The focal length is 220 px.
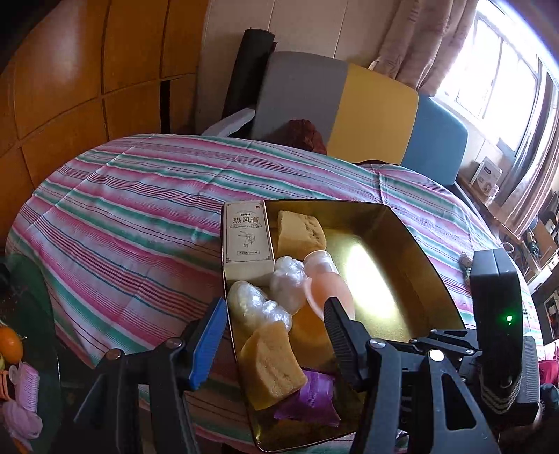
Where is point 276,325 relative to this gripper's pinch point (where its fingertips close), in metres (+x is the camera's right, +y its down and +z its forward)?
(0.002, 0.028, 0.026)

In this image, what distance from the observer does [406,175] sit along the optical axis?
53.1 centimetres

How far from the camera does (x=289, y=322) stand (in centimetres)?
18.8

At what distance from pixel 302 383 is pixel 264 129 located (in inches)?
41.22

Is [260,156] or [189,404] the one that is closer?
[189,404]

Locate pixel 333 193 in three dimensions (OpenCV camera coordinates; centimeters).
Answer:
(12.0, -10.1, 41.8)

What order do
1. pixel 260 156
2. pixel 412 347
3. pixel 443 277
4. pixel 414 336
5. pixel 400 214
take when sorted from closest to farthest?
1. pixel 412 347
2. pixel 414 336
3. pixel 443 277
4. pixel 400 214
5. pixel 260 156

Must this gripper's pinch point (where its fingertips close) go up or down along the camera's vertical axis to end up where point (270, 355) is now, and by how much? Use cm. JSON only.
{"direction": "down", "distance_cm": 4.5}

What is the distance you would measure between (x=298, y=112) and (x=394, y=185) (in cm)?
62.3

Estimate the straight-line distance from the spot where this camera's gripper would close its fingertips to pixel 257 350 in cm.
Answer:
4.3

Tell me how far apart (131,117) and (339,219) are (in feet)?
3.177

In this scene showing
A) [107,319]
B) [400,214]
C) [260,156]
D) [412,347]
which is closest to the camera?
[412,347]

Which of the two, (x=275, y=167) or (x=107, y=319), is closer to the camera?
(x=107, y=319)

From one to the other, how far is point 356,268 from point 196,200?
0.278m

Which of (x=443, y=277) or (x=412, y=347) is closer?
(x=412, y=347)

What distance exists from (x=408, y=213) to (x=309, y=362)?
416 millimetres

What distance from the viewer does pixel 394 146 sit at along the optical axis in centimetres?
84.0

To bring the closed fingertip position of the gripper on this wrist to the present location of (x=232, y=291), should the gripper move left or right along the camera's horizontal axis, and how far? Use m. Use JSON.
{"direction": "left", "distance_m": 0.042}

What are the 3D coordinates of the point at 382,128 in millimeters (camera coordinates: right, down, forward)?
(507, -540, 810)

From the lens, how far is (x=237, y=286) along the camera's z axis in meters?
0.208

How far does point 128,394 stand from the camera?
0.049 m

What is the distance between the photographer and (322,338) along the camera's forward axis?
21.7 cm

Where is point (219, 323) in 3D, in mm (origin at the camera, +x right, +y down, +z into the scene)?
(-29, 41, 103)

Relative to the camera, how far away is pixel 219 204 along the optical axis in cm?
34.5

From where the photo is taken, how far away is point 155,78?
676mm

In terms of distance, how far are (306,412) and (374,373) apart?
0.115m

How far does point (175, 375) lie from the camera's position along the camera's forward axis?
0.059 metres
